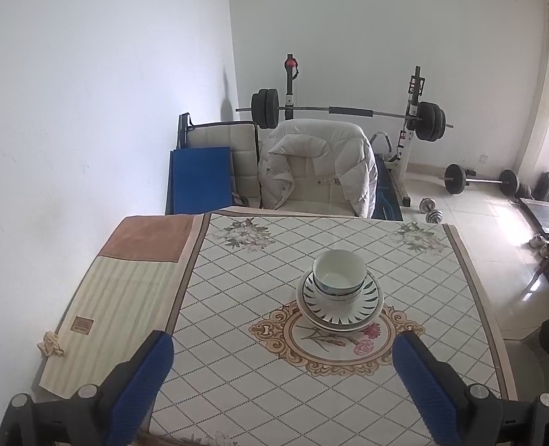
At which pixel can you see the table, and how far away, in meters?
(234, 380), 0.501 meters

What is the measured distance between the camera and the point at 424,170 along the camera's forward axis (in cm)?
246.5

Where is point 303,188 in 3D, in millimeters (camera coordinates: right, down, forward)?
(147, -175, 1411)

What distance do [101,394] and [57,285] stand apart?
0.779 m

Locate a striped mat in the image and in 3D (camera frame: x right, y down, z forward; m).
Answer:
(115, 307), at (-0.433, 0.217, 0.647)

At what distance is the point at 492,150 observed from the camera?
2.161 metres

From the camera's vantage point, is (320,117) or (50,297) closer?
(50,297)

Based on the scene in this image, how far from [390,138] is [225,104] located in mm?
1433

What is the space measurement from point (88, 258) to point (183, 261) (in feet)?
1.112

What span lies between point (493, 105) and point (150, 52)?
276.6 centimetres

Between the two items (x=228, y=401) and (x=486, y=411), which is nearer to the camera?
(x=486, y=411)

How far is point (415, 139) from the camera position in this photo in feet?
7.563

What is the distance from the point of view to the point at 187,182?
129.8 centimetres

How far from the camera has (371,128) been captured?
7.383 feet

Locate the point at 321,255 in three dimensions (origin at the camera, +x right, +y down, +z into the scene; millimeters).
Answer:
(103, 71, 601)

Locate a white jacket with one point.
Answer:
[320,166]

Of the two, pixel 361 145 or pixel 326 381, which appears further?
pixel 361 145

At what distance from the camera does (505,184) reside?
2.202 m

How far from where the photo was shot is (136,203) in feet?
3.378

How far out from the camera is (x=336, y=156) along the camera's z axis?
1277mm
